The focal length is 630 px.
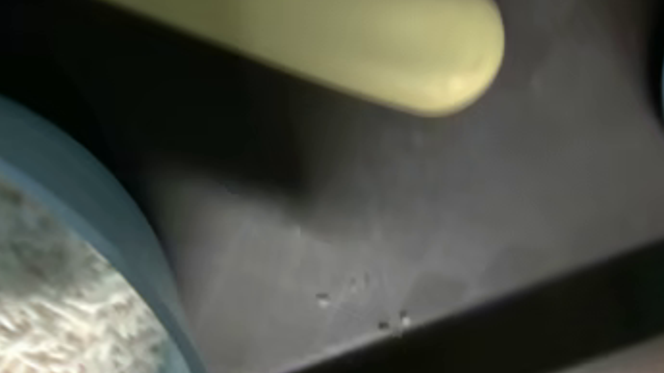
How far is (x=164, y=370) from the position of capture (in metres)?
0.118

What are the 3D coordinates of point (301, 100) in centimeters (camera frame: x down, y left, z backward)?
(-1.5, 0.6, -11.3)

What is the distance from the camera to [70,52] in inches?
4.06

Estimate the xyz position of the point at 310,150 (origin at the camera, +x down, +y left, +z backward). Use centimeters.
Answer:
(-0.6, 0.4, -11.7)

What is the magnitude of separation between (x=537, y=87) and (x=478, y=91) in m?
0.015

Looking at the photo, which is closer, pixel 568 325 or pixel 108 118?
pixel 108 118

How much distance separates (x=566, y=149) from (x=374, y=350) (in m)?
0.056

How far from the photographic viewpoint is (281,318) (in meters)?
0.130

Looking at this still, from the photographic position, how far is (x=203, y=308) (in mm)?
127

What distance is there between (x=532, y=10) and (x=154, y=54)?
0.213ft

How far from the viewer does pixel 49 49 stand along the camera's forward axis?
4.02 inches

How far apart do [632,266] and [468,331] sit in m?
0.036

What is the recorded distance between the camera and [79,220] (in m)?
0.076

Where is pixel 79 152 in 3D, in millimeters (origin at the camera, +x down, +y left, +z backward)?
(-6, 43, -103)

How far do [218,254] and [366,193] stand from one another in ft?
0.103

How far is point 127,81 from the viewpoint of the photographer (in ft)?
0.350

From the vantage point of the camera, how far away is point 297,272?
0.415ft

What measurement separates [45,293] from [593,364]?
10.9 centimetres

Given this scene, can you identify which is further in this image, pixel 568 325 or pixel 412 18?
pixel 568 325

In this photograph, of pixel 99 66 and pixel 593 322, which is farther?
pixel 593 322

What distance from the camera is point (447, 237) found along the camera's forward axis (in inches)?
5.07
